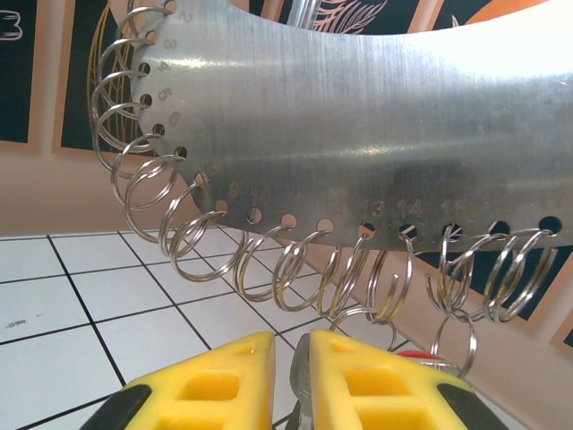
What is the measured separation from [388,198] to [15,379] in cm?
36.8

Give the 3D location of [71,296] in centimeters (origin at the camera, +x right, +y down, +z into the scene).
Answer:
(-25.4, 9.2, 41.4)

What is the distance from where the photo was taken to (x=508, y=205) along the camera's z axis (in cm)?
7.8

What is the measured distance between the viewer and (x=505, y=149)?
77 mm

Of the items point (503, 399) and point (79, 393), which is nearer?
point (79, 393)

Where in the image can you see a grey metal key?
(300,388)

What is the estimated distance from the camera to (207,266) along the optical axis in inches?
22.57

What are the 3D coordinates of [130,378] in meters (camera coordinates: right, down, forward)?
(-0.151, 0.154, 0.339)

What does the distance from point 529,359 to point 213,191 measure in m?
0.56

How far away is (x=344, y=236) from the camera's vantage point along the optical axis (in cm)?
8.9

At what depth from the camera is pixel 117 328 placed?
1.288ft

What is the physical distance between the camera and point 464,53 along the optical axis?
0.08 metres

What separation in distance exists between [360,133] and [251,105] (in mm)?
28

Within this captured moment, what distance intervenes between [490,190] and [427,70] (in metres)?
0.03

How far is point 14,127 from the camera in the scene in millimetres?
499

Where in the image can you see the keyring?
(366,232)

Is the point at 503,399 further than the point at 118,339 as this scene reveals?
Yes

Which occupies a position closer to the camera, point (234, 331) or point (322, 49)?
point (322, 49)

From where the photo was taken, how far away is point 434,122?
0.261 feet
